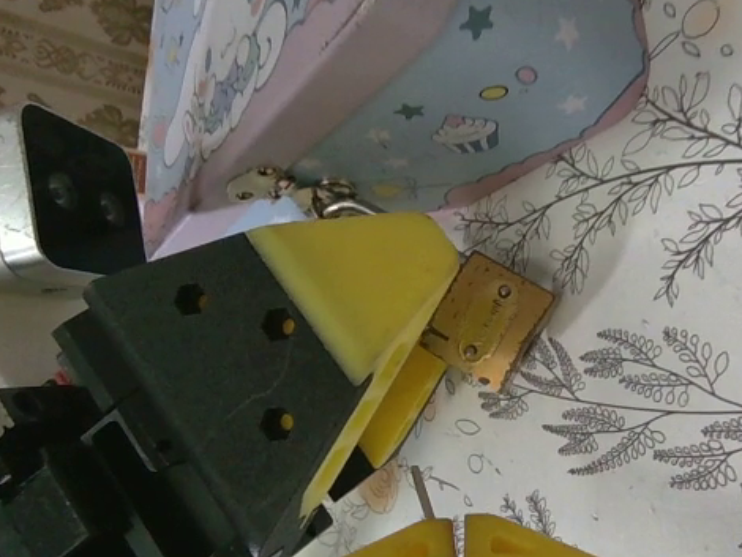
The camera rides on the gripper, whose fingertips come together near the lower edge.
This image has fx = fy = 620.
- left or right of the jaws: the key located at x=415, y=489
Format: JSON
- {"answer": "left"}
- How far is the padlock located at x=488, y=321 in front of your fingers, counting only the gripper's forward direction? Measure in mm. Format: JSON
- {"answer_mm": 82}
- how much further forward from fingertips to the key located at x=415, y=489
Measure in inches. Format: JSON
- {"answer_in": 3.6}
